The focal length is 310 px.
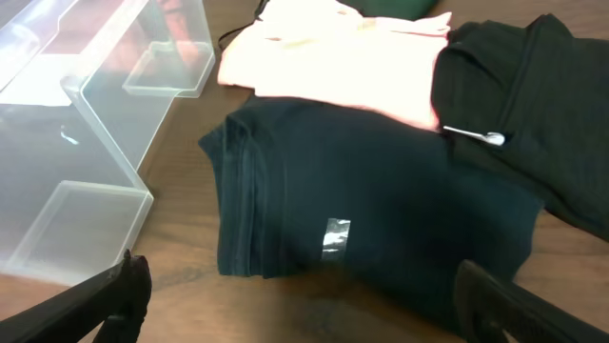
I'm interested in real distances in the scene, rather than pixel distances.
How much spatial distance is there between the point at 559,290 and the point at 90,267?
287 mm

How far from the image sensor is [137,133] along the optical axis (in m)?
0.251

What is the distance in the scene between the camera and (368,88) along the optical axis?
223mm

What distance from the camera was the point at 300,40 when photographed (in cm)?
24.6

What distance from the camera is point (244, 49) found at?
26.9cm

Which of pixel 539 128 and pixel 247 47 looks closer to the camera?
pixel 539 128

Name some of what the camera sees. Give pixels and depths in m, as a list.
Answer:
- folded dark garment [372, 219]: 0.166 m

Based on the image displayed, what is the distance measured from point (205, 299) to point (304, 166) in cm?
10.1

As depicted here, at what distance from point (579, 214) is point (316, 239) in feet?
0.521

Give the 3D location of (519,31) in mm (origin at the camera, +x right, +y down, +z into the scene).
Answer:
(179, -114, 251)

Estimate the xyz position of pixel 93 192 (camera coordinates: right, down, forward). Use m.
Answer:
(-0.159, 0.017, 0.235)

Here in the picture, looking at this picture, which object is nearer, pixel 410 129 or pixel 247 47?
pixel 410 129

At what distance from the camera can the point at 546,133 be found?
0.192 m

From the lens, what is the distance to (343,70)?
231 mm

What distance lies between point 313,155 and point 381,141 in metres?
0.043

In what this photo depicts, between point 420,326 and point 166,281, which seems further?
point 166,281

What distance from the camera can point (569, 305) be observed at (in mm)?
167

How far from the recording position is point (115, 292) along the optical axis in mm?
77
